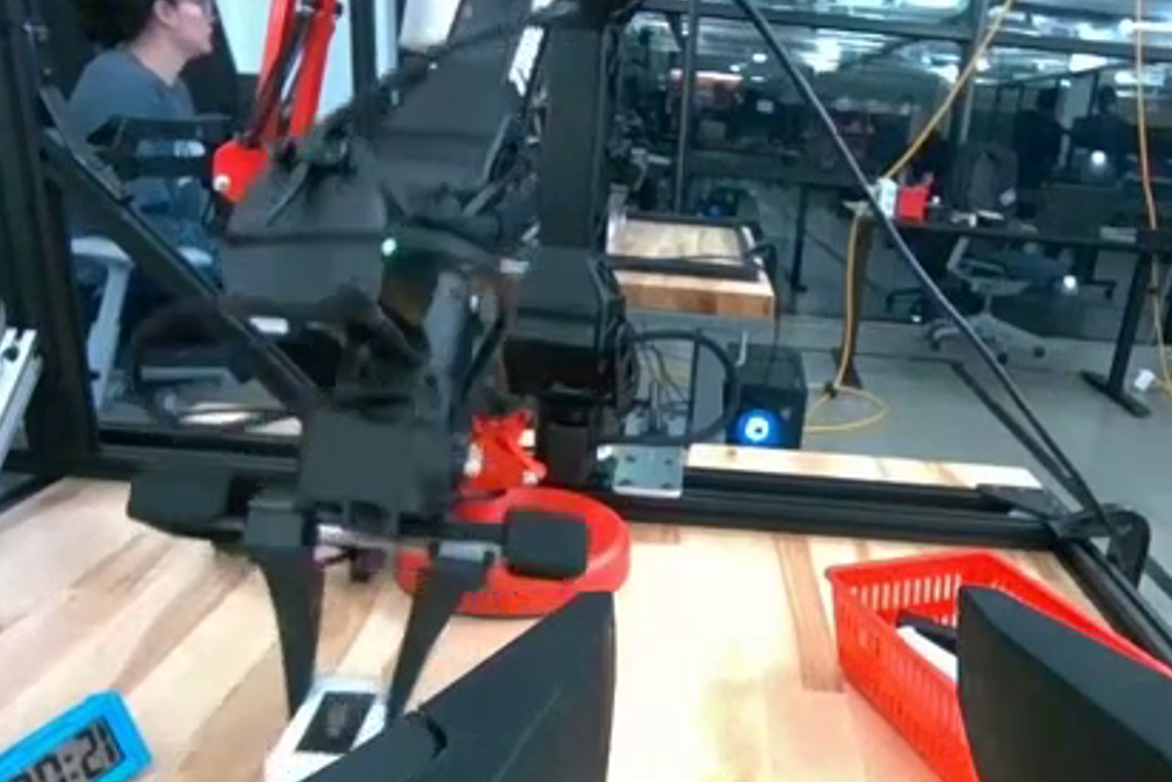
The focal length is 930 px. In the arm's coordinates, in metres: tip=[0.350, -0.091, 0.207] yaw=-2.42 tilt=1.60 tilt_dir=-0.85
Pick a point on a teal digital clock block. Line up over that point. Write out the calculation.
Teal digital clock block: pixel (61, 757)
Where the gripper would land: below the picture
Error right in the picture ≈ -0.247 m
Error up in the picture ≈ 0.200 m
Picture right, in the arm's axes = (cos(yaw), sin(yaw)) = (cos(-2.42), sin(-2.42)) = (-0.751, -0.661)
Picture up, in the arm's axes = (-sin(yaw), cos(yaw)) = (0.661, -0.751)
Move = error right × picture right + error up × picture up = -0.247 × (-0.751, -0.661) + 0.200 × (0.661, -0.751) = (0.318, 0.013) m
New position = tip + move = (0.350, -0.091) + (0.318, 0.013) = (0.668, -0.078) m
Distance to move = √(0.318² + 0.013²) = 0.318 m
Lined up before moving (within 0.02 m)? 0.318 ≥ 0.02, so no
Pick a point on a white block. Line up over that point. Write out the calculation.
White block: pixel (337, 723)
Where the gripper would land: below the picture
Error right in the picture ≈ -0.154 m
Error up in the picture ≈ 0.231 m
Picture right, in the arm's axes = (cos(yaw), sin(yaw)) = (cos(-2.42), sin(-2.42)) = (-0.751, -0.661)
Picture up, in the arm's axes = (-sin(yaw), cos(yaw)) = (0.661, -0.751)
Move = error right × picture right + error up × picture up = -0.154 × (-0.751, -0.661) + 0.231 × (0.661, -0.751) = (0.268, -0.072) m
New position = tip + move = (0.350, -0.091) + (0.268, -0.072) = (0.618, -0.163) m
Distance to move = √(0.268² + (-0.072)²) = 0.278 m
Lined up before moving (within 0.02 m)? 0.278 ≥ 0.02, so no
